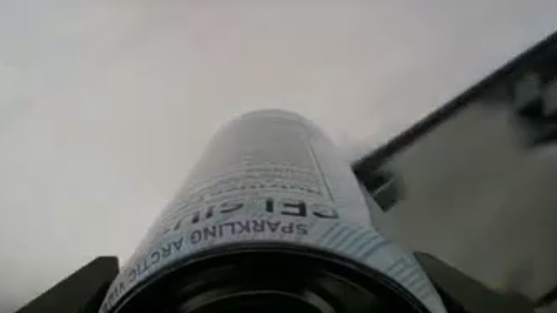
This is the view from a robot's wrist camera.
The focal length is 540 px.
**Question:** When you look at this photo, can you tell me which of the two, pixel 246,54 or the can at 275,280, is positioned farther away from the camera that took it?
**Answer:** pixel 246,54

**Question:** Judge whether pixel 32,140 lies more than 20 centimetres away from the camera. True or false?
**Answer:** true

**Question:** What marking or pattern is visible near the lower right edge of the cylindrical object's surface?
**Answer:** There are diagonal blue stripes on a pale background.

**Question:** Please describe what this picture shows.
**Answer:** The picture shows a close view of a printed beverage can between dark gripper fingers, against a pale, blurry background with a dark diagonal edge on the right.

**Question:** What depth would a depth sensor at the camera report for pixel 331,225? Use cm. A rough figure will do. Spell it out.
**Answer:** eight centimetres

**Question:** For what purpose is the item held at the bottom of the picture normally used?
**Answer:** Holding a drink.

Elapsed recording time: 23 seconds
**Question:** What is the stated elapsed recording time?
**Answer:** The stated elapsed recording time is 23 seconds.

